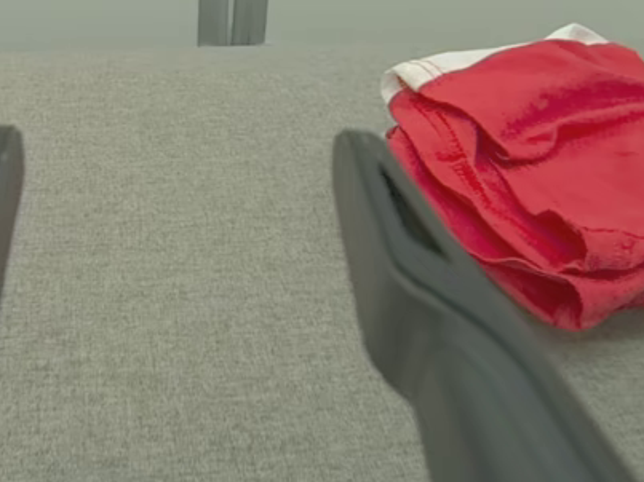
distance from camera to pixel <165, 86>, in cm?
44.7 cm.
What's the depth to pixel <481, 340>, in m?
0.086 m.
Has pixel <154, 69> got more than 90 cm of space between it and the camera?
No.
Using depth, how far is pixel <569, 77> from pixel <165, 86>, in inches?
8.5 in.
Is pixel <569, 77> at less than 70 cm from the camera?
Yes.
